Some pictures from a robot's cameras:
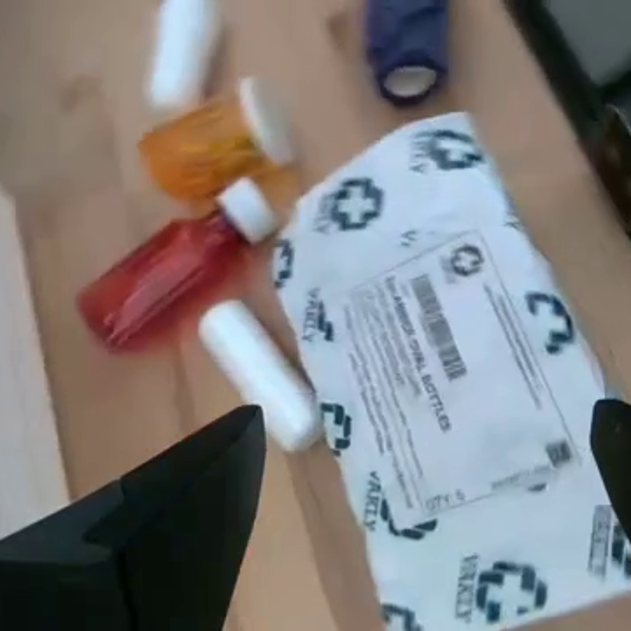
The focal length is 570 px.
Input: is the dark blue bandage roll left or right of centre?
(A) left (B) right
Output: B
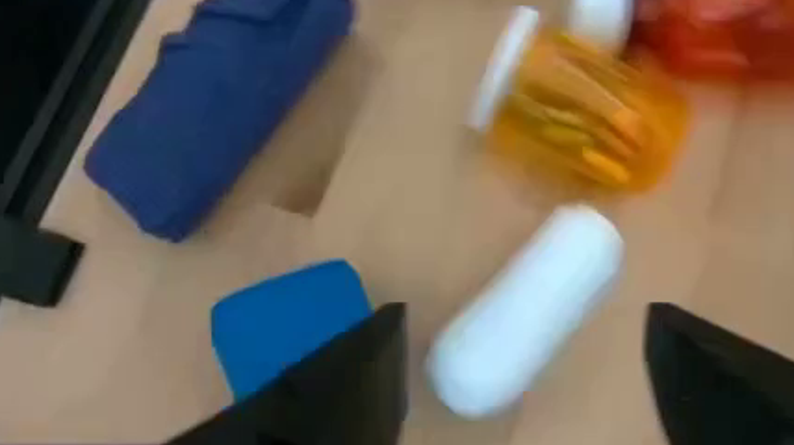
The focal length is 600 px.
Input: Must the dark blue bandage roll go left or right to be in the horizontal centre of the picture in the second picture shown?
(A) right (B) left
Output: A
